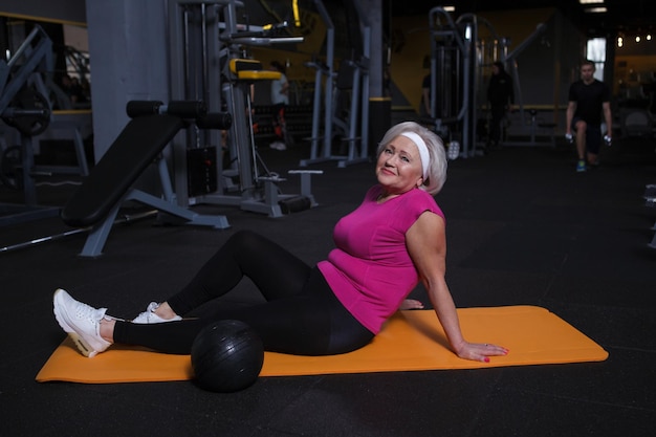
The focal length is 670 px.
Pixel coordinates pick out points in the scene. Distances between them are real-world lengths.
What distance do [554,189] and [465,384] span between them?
4335 mm

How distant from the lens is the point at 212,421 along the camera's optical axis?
1548 millimetres

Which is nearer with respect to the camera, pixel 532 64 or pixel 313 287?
pixel 313 287

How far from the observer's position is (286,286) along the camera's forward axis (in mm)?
1963

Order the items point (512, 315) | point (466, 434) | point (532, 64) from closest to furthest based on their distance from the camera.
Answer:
point (466, 434), point (512, 315), point (532, 64)

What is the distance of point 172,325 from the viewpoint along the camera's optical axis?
1826mm

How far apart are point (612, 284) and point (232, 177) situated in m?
3.97

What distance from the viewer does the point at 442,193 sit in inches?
221

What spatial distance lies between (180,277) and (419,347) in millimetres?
1338

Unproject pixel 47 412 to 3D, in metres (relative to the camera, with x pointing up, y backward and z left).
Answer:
(-0.47, -1.61, 0.68)

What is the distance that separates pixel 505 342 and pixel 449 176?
489cm

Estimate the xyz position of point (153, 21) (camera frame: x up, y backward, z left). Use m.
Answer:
(1.41, -4.75, 1.24)

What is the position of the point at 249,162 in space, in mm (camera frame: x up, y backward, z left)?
(385, -4621, 542)

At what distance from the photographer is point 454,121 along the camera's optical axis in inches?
341

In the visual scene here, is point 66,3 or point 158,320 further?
point 66,3

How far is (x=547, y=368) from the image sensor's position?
1.87 meters

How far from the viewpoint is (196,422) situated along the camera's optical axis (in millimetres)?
1542

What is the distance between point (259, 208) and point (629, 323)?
2.75m

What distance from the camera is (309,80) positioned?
41.0 feet

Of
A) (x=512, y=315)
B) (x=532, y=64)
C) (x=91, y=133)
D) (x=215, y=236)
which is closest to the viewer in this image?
(x=512, y=315)

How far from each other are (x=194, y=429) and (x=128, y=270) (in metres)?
1.68

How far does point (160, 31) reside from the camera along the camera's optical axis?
4793 millimetres

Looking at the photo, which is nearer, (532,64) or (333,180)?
(333,180)
